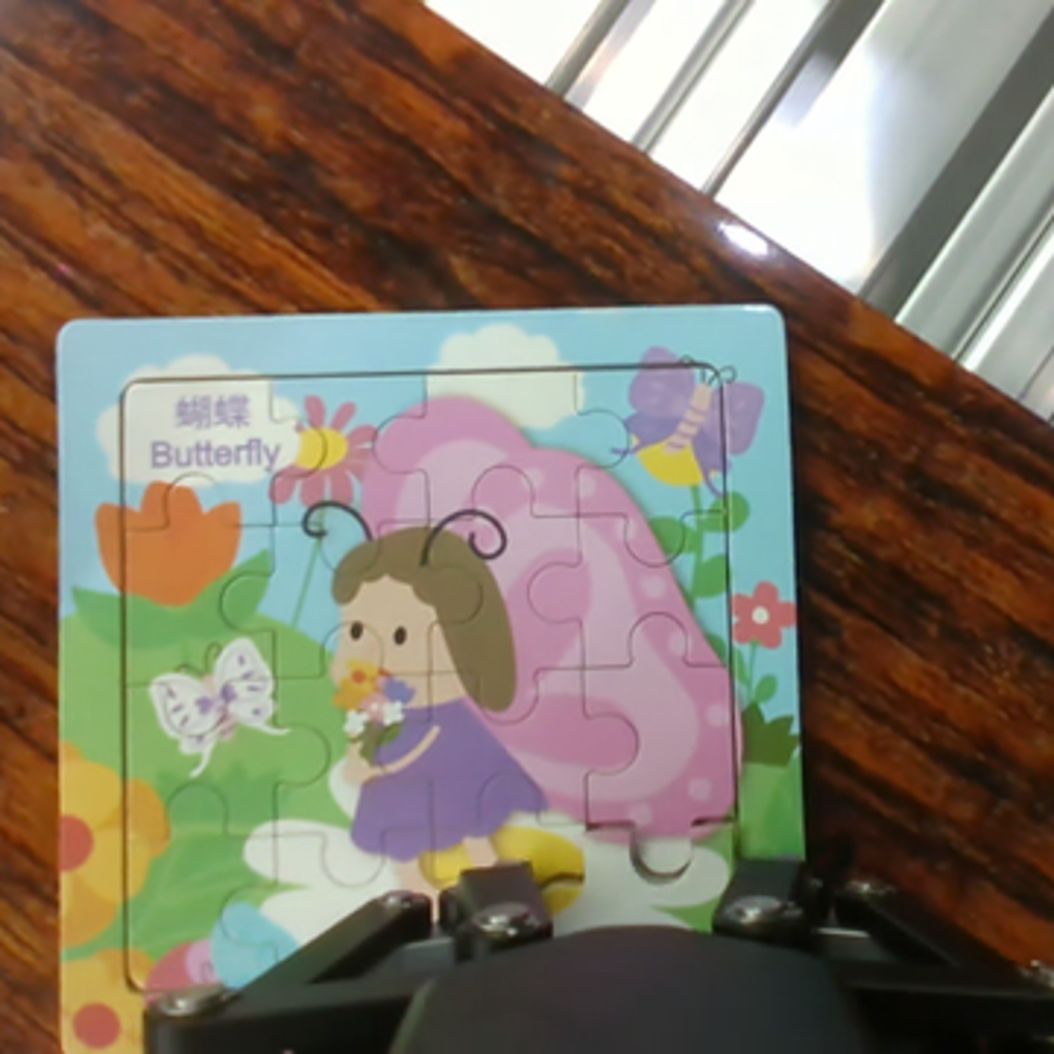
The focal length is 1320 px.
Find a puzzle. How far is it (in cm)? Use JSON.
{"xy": [428, 546], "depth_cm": 26.9}
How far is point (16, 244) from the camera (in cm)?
27.6
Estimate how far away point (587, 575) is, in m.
0.269
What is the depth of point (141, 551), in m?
0.268
